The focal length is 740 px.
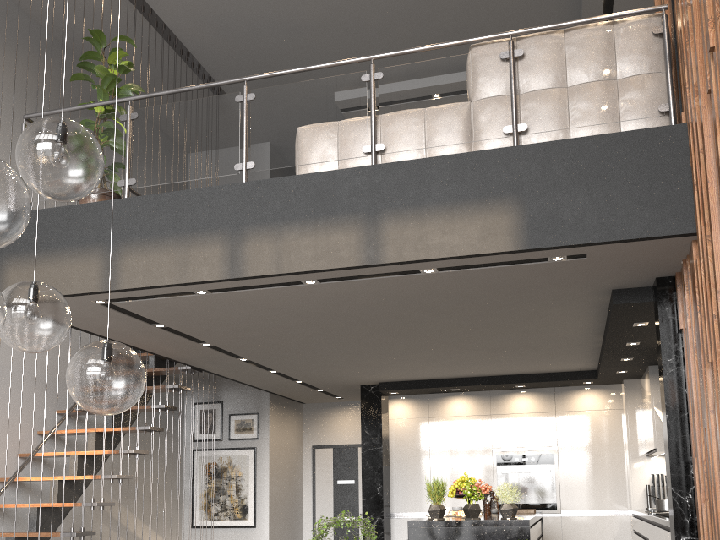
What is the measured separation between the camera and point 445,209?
425cm

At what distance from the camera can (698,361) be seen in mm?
3924

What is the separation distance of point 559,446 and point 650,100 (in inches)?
195

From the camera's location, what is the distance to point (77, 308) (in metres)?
5.12

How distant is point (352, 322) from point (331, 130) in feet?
5.07

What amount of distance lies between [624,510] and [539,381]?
1706 millimetres

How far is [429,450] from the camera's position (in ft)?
28.0

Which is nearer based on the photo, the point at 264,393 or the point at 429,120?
the point at 429,120

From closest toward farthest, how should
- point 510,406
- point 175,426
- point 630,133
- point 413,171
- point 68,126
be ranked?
point 68,126 < point 630,133 < point 413,171 < point 510,406 < point 175,426

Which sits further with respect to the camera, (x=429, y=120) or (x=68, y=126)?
(x=429, y=120)

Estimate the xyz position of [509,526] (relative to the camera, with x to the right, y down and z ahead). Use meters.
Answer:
(1.08, 1.84, 5.11)

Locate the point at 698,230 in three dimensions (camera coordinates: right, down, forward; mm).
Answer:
(1693, -196, 3739)

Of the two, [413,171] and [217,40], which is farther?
[217,40]

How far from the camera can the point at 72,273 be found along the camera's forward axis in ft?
15.9

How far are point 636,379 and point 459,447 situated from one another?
2124 millimetres

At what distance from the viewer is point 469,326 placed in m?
5.80

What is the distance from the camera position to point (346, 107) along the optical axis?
4702mm

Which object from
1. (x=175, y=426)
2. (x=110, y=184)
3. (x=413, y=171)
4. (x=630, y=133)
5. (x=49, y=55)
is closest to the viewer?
(x=630, y=133)

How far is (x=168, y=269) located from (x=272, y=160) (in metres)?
0.93

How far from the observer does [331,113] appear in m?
4.72

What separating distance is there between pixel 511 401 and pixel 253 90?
5.03 meters

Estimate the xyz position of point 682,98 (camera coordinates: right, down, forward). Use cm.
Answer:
(176, -92, 419)

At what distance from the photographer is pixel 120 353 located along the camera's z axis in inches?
89.8
